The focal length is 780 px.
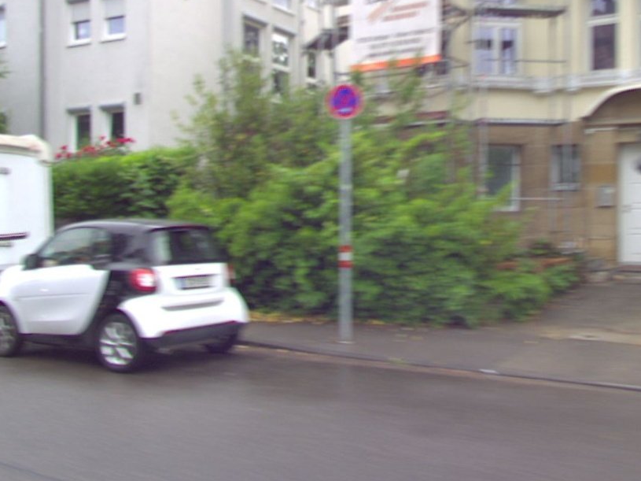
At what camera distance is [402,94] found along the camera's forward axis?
13.7 metres

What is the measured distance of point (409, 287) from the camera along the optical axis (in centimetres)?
1024

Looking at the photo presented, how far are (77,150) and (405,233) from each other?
10744 mm

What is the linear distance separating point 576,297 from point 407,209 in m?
3.64

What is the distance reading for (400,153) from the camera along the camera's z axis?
40.9 feet

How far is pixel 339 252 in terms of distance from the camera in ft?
29.7

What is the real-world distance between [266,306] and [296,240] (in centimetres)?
128

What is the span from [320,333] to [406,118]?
438cm

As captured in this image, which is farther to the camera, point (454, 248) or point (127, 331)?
point (454, 248)

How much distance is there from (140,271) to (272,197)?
3.23m

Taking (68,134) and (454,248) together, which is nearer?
(454,248)

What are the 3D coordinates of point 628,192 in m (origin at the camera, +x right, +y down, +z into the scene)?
(5.92, -0.90, 14.78)

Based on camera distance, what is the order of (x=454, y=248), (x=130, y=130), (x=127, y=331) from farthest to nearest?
(x=130, y=130), (x=454, y=248), (x=127, y=331)

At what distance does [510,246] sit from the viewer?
417 inches

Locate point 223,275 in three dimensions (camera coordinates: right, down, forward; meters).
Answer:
(-1.06, 0.37, 8.80)

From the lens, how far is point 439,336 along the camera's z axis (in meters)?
9.56

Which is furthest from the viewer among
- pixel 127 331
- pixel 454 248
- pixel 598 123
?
pixel 598 123

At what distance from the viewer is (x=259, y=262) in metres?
11.3

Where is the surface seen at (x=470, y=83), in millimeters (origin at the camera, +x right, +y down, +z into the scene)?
(2895, -2907, 14809)

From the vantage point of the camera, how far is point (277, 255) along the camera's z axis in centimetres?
1129

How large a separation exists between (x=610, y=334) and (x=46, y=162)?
319 inches

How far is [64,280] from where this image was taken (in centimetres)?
831
